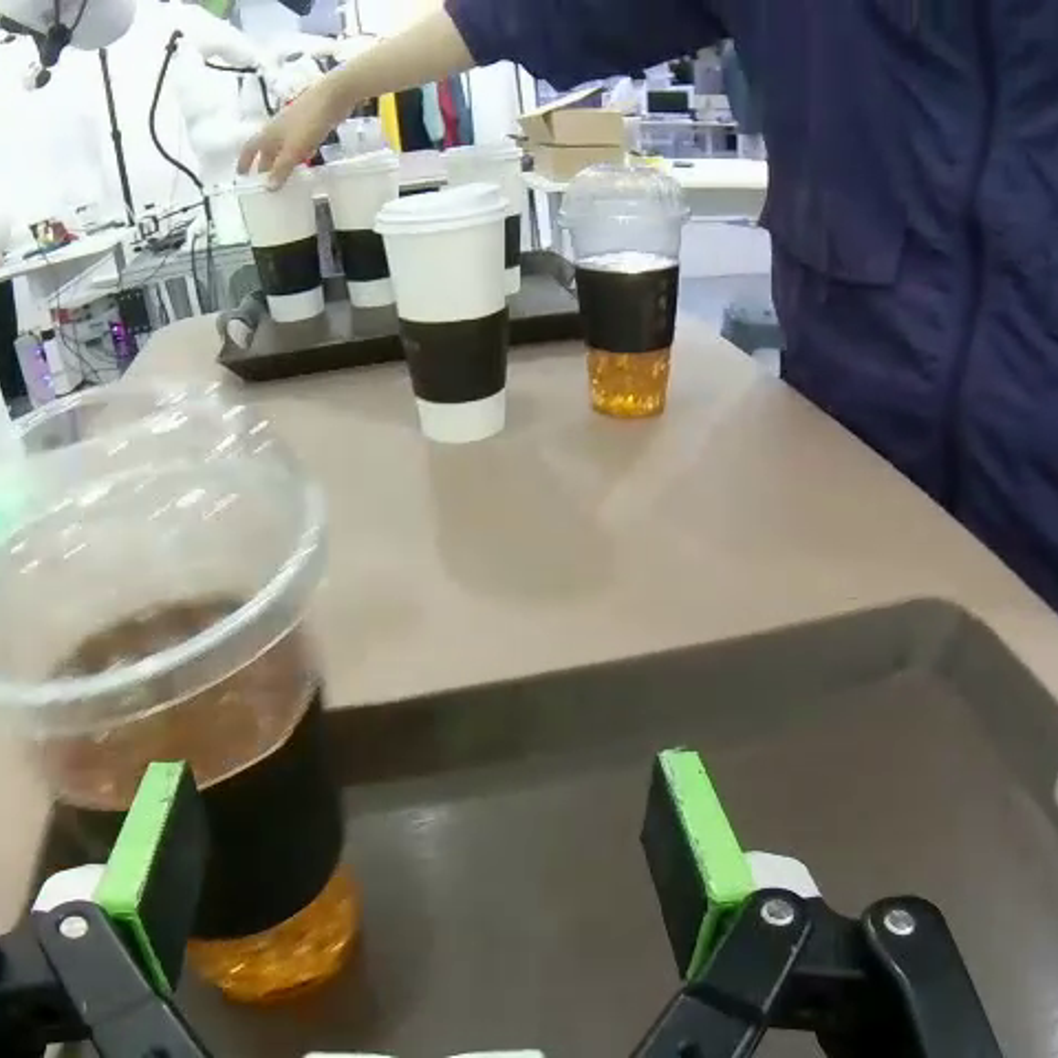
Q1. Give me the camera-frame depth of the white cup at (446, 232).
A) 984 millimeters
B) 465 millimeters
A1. B

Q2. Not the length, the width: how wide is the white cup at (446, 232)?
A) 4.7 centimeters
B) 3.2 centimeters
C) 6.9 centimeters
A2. C

